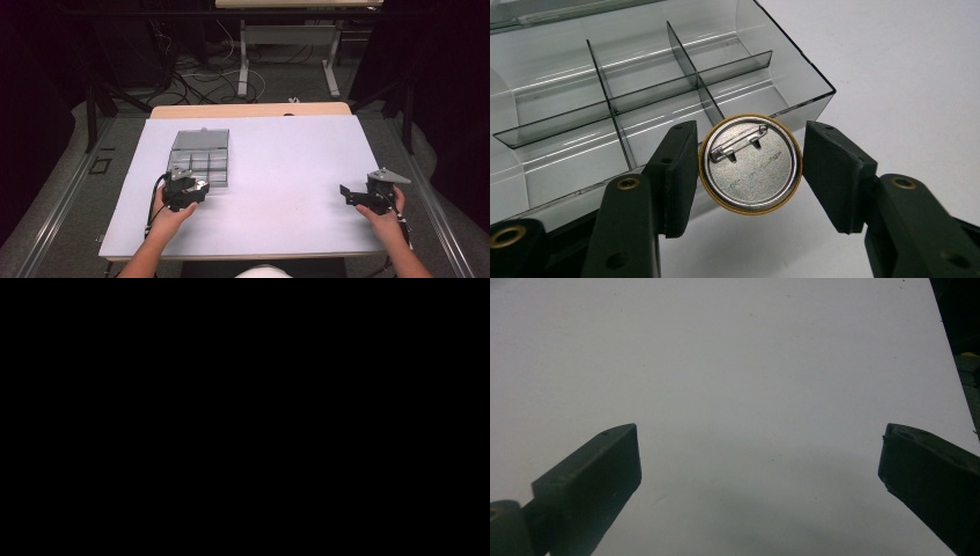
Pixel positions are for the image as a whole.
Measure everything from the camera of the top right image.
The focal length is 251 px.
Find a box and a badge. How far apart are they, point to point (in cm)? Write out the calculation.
Box: at (633, 109), depth ≈ 17.0 cm
Badge: at (750, 163), depth ≈ 9.9 cm
Difference across the image ≈ 8.0 cm
Depth difference = 17.0 - 9.9 = 7.1 cm
Distance = sqrt(difference across the image^2 + depth difference^2) = sqrt(8.0^2 + 7.1^2) = 10.7 cm
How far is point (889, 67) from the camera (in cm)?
22.4
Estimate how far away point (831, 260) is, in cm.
13.8
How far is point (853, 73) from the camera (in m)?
0.22
